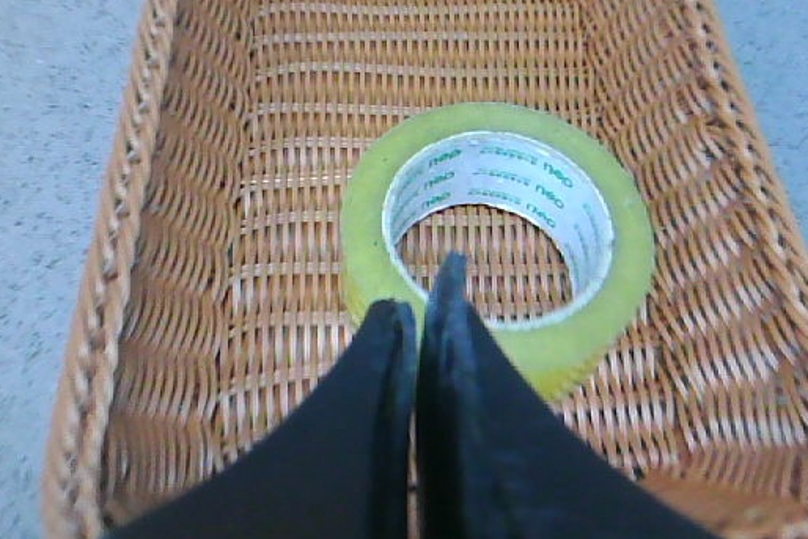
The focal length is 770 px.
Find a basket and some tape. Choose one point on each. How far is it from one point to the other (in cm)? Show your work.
Basket: at (164, 233), depth ≈ 27.5 cm
Tape: at (618, 294), depth ≈ 25.5 cm
Difference in the image plane ≈ 15.8 cm
Depth difference = 27.5 - 25.5 = 2.0 cm
Distance = sqrt(difference in the image plane^2 + depth difference^2) = sqrt(15.8^2 + 2.0^2) = 15.9 cm
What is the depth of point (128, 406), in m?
0.23
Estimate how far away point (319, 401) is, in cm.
8.7
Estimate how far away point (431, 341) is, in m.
0.11
